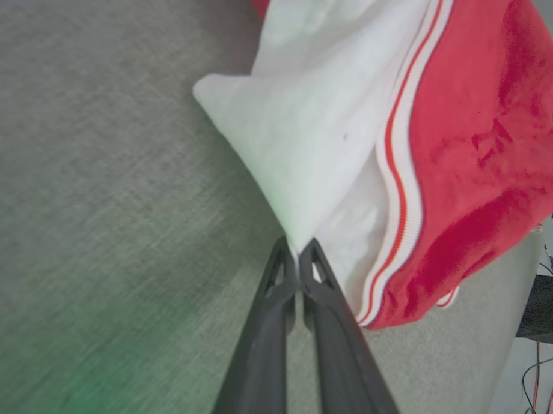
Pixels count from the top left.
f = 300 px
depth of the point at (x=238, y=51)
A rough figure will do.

13 centimeters

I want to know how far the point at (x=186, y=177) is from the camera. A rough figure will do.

12 centimeters

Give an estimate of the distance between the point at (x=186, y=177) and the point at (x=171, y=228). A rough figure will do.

2 centimeters

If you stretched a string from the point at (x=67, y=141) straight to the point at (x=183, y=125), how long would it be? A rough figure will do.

4 centimeters

